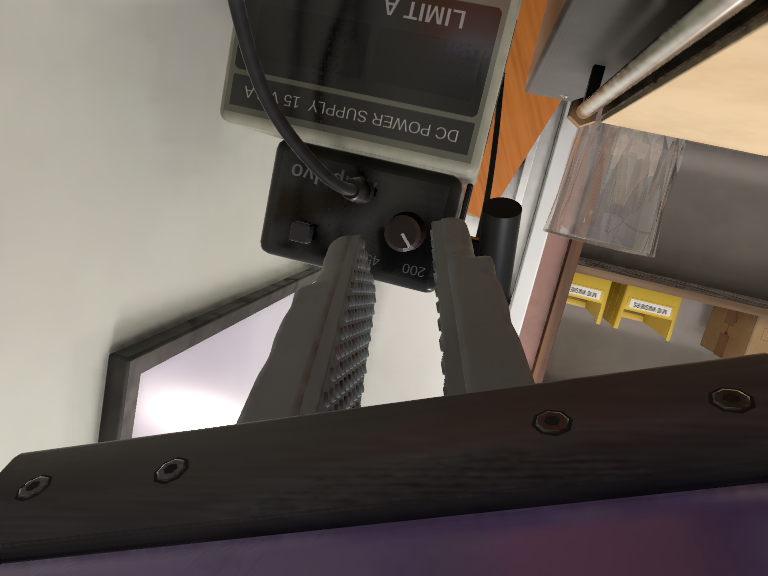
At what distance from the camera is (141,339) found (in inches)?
11.88

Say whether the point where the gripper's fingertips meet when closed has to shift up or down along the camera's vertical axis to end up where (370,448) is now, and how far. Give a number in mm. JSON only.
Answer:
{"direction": "down", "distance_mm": 30}

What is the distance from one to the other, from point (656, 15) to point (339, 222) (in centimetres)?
14.5

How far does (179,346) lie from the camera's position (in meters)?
0.322

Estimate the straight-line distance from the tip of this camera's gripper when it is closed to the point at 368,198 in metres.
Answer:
0.043

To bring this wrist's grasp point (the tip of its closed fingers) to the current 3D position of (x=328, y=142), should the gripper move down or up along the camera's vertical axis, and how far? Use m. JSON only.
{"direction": "up", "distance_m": 0.043}

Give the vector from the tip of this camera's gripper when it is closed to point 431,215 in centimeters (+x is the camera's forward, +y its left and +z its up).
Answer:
(3.4, -1.3, 2.0)

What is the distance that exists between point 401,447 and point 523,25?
100.4 centimetres

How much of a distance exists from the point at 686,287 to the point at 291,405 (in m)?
1.588

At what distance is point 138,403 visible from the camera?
0.291 meters

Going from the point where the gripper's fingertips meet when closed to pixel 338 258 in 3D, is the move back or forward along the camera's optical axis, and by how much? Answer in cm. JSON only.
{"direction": "back", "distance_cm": 2.2}

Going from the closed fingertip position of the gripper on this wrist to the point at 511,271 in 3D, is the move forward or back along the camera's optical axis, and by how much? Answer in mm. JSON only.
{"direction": "forward", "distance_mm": 38}

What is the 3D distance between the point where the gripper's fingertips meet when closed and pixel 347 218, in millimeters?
49

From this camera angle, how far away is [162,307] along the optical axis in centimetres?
31.6

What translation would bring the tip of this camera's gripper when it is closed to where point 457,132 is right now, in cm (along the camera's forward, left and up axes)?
(0.1, -1.9, 4.4)

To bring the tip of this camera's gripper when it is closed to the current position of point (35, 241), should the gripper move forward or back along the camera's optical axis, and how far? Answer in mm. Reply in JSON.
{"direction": "forward", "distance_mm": 24}

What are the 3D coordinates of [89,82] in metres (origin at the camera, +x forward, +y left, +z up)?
(0.217, 0.118, 0.082)

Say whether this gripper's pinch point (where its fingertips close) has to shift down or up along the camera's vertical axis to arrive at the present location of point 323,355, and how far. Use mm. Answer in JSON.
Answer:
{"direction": "down", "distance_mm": 24}

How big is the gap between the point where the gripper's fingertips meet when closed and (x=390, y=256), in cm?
3.9

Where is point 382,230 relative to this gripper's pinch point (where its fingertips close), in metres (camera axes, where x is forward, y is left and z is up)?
(0.038, 0.007, 0.014)
